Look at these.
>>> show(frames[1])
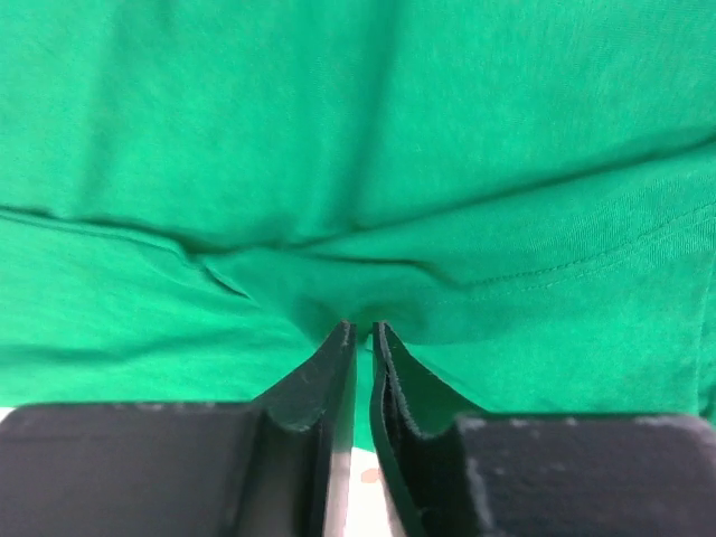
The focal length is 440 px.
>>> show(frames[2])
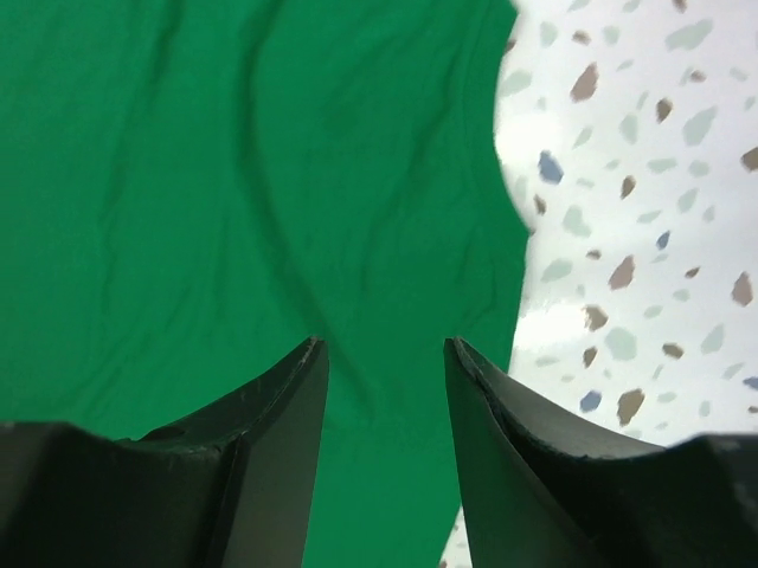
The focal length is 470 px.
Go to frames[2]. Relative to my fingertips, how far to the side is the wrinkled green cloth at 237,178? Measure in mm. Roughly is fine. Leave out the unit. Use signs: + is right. -98
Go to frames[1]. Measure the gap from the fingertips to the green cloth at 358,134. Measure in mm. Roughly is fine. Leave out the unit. 65
